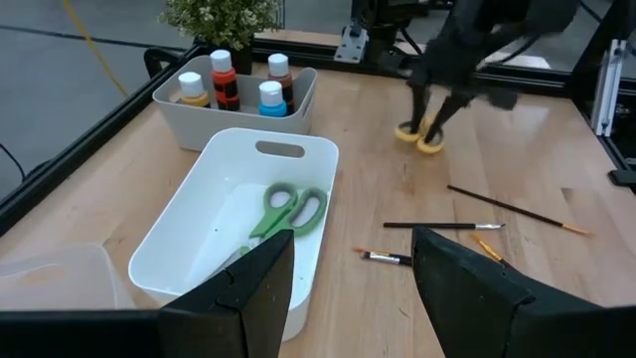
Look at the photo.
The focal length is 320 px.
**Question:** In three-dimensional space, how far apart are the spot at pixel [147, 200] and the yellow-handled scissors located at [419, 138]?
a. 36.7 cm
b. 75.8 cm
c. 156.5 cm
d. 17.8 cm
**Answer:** a

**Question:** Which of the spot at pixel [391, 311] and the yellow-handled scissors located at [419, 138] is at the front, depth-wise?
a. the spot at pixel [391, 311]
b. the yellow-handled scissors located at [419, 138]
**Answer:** a

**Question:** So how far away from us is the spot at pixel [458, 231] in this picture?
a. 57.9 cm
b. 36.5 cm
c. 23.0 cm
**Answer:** b

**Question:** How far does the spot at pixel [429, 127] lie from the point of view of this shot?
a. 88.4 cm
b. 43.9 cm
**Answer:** b

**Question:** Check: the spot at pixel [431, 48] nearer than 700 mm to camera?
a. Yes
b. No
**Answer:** a

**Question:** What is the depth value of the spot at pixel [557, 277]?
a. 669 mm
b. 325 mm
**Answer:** b

